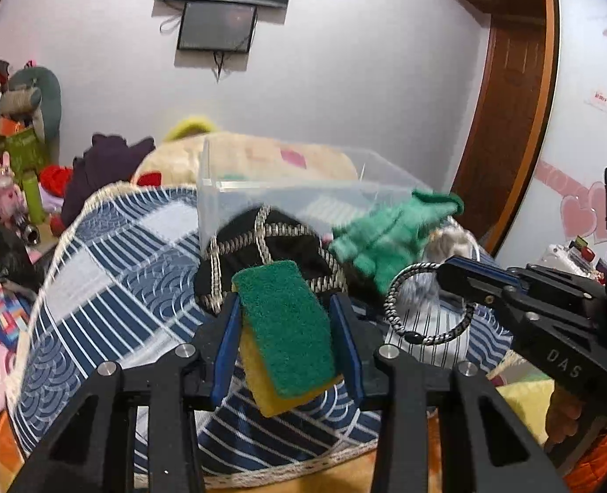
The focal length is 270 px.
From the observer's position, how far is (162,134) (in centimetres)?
131.6

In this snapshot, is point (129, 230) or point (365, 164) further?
point (365, 164)

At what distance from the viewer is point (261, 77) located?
1313mm

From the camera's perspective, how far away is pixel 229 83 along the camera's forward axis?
1273 mm

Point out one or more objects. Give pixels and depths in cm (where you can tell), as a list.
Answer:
- sponge [285, 335]: 10.5 cm
- black hat [270, 251]: 19.3 cm
- clear bin [288, 198]
- quilt [112, 264]: 21.1 cm
- green glove [393, 233]: 20.5 cm

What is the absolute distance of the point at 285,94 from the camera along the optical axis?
4.648 feet

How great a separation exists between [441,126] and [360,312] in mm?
2242

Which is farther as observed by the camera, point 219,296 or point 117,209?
point 117,209

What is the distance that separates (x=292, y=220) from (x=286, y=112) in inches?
58.94

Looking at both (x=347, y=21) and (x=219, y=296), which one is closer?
(x=219, y=296)

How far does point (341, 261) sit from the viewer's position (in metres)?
0.219

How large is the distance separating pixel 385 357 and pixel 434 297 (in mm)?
176

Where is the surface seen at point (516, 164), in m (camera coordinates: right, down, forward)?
(1.565, -0.562, 1.452)

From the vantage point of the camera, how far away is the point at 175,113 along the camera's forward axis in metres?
1.275

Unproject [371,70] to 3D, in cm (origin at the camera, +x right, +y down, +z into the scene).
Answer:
(46.5, -113.4, 145.8)

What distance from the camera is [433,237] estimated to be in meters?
0.238

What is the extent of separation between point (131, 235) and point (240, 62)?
4.606ft

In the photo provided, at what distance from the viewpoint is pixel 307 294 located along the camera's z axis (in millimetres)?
118
